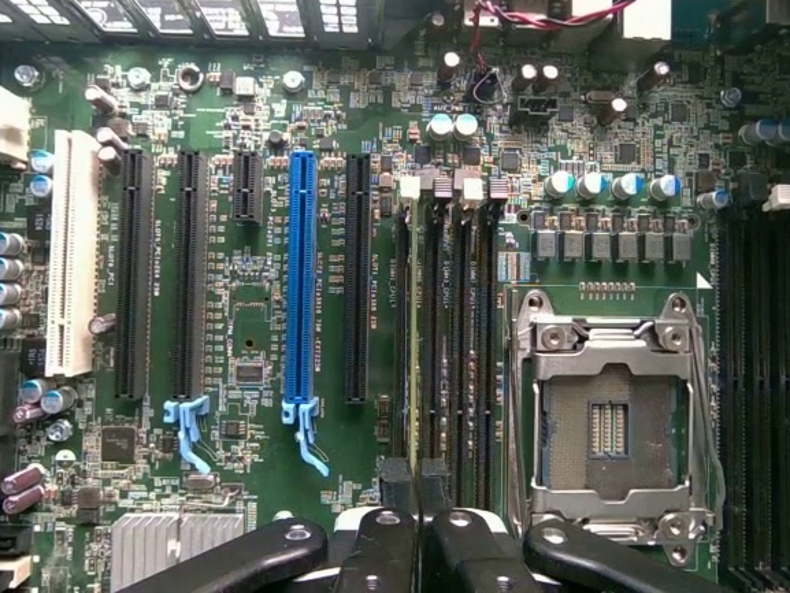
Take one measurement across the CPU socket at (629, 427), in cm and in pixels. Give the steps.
True span ≈ 7.6 cm
Edge pixels: (516, 424), (711, 430)
Apparent span = √((711 - 516)² + (430 - 424)²) = 195 px
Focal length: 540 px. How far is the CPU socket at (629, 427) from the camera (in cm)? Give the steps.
Depth = focal length · true span / apparent span = 540 · 7.6 / 195 = 21.0 cm
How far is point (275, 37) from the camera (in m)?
0.201
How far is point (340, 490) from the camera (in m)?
0.201
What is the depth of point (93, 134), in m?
0.203
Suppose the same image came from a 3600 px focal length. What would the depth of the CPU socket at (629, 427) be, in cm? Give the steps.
Depth = focal length · true span / apparent span = 3600 · 7.6 / 195 = 140.3 cm
